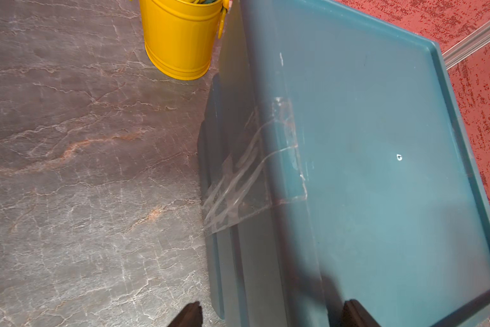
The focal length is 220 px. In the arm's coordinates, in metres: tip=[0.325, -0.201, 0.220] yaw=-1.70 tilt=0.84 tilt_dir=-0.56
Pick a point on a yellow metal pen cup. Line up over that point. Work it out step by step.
Yellow metal pen cup: at (179, 24)
Where the gripper would land: (271, 311)
Offset right in the image ≈ -0.060 m
Offset up in the image ≈ 0.256 m
Image right, in the arm's axes = (cos(yaw), sin(yaw)) = (cos(-1.70), sin(-1.70)) = (-0.129, -0.992)
Image up, in the arm's axes = (-sin(yaw), cos(yaw)) = (0.992, -0.129)
Move = offset right × image right + offset up × image up = -0.060 × (-0.129, -0.992) + 0.256 × (0.992, -0.129) = (0.262, 0.026) m
Goal = tip + move = (0.325, -0.201) + (0.262, 0.026) = (0.587, -0.175) m
Distance to move = √(0.262² + 0.026²) = 0.263 m
Lined up already (within 0.02 m)? 0.263 ≥ 0.02, so no
